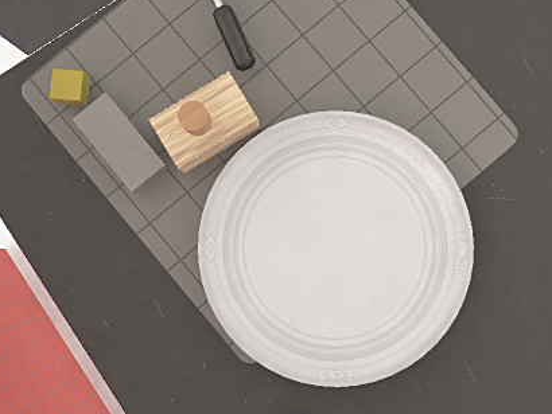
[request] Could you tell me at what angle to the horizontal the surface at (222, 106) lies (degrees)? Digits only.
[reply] 0
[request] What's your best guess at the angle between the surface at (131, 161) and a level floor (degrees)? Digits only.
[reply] 0
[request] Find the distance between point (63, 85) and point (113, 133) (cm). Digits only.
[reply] 7.1
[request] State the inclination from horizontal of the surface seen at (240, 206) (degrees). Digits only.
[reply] 23
